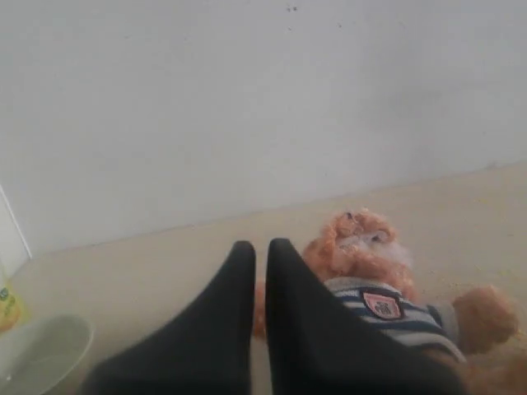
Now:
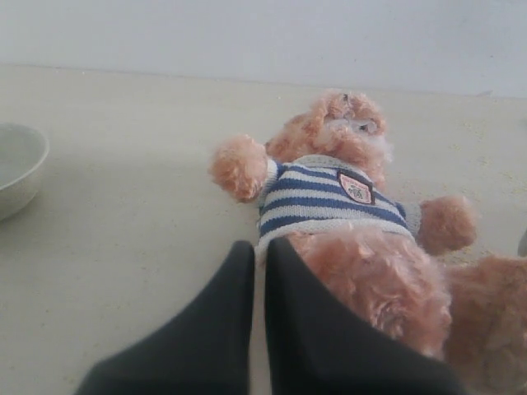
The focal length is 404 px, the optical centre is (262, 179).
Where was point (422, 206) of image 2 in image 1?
[454, 304]
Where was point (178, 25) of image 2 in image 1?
[191, 181]
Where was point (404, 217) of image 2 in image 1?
[439, 321]
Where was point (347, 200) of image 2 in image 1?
[374, 320]
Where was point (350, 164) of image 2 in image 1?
[371, 279]
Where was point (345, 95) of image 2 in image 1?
[348, 213]
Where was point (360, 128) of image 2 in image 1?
[372, 240]
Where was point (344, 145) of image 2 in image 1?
[358, 264]
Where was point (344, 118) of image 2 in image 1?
[354, 234]
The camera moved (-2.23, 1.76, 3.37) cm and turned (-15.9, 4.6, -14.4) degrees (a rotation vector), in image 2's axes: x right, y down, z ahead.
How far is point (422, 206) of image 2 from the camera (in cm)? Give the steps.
Match in image 1: (454, 304)
Lens distortion: small
With the camera's turn undone = (454, 304) rotated by (15.9, -4.6, 14.4) degrees = (386, 223)
Parallax in x = 386 - 422 = -36 px
Pixels from centre = 386 - 262 = 124 px
Depth = (focal length × move right - pixels from centre × move ahead) / parallax = (404 × (-2.23) - 124 × 3.37) / (-36) = (-900.92 - 417.88) / (-36) = -1318.8 / (-36) = 36.6 cm
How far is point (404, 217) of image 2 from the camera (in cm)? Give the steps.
Match in image 1: (439, 321)
Lens distortion: small
With the camera's turn undone = (439, 321) rotated by (15.9, -4.6, 14.4) degrees = (368, 234)
Parallax in x = 368 - 404 = -36 px
Pixels from centre = 368 - 262 = 106 px
Depth = (focal length × move right - pixels from centre × move ahead) / parallax = (404 × (-2.23) - 106 × 3.37) / (-36) = (-900.92 - 357.22) / (-36) = -1258.14 / (-36) = 34.9 cm
